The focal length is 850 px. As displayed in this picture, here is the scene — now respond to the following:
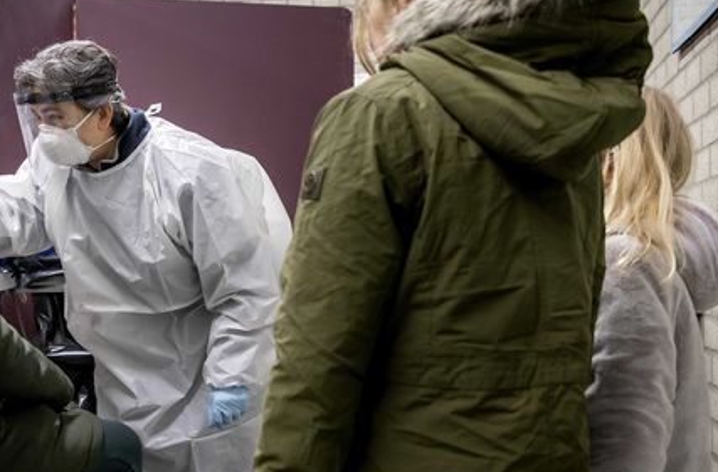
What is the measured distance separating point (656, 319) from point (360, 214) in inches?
23.0

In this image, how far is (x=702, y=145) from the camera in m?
2.77

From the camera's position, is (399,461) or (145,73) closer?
(399,461)

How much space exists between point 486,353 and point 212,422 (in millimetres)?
1282

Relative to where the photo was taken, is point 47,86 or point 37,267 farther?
point 37,267

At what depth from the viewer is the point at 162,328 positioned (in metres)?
2.05

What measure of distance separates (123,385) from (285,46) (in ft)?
7.83

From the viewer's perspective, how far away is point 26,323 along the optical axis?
9.20 ft

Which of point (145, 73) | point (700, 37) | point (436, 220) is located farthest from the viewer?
point (145, 73)

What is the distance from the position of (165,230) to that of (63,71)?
17.4 inches

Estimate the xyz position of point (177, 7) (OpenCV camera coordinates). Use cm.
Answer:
(-82, -103, 385)

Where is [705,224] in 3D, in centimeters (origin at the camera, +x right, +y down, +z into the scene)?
(56, -2, 146)

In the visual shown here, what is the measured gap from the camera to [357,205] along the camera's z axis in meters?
0.80

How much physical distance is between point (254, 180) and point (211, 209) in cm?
23

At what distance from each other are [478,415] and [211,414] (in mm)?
1257

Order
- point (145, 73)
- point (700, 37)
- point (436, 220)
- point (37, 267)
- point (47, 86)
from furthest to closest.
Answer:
point (145, 73) → point (700, 37) → point (37, 267) → point (47, 86) → point (436, 220)

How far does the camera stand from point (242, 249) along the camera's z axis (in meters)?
2.02

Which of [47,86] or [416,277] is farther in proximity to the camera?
[47,86]

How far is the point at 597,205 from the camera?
1.00m

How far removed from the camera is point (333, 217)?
31.9 inches

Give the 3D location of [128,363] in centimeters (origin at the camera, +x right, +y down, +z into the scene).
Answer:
(-57, 31, 204)

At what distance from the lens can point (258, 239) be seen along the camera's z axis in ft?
6.72

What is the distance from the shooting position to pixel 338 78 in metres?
4.18
